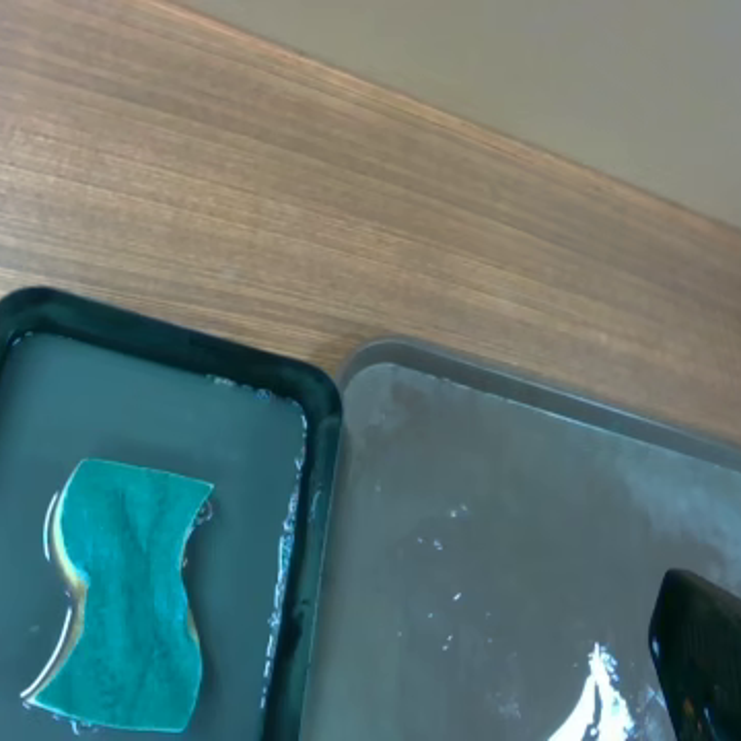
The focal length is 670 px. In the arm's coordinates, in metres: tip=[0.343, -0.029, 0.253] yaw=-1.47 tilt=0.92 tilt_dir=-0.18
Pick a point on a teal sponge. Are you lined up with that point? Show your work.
Teal sponge: pixel (132, 597)
Where the gripper would land if lowered straight down: (134, 642)
Gap right in the image ≈ -0.003 m
Gap up in the image ≈ 0.018 m
Image right, in the arm's axes = (cos(yaw), sin(yaw)) = (cos(-1.47), sin(-1.47)) = (0.101, -0.995)
Image up, in the arm's axes = (-sin(yaw), cos(yaw)) = (0.995, 0.101)
Move = gap right * image right + gap up * image up = -0.003 * (0.101, -0.995) + 0.018 * (0.995, 0.101) = (0.018, 0.005) m
Goal = tip + move = (0.343, -0.029) + (0.018, 0.005) = (0.361, -0.024) m
Length of the move = sqrt(0.018^2 + 0.005^2) = 0.019 m
Lined up (within 0.02 m)? 0.019 < 0.02, so yes
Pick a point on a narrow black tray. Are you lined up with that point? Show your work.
Narrow black tray: pixel (11, 340)
Where the gripper would land if lowered straight down: (134, 642)
Gap right in the image ≈ -0.078 m
Gap up in the image ≈ 0.146 m
Image right, in the arm's axes = (cos(yaw), sin(yaw)) = (cos(-1.47), sin(-1.47)) = (0.101, -0.995)
Image up, in the arm's axes = (-sin(yaw), cos(yaw)) = (0.995, 0.101)
Move = gap right * image right + gap up * image up = -0.078 * (0.101, -0.995) + 0.146 * (0.995, 0.101) = (0.137, 0.092) m
Goal = tip + move = (0.343, -0.029) + (0.137, 0.092) = (0.480, 0.063) m
Length of the move = sqrt(0.137^2 + 0.092^2) = 0.165 m
Lined up (within 0.02 m)? 0.165 >= 0.02, so no
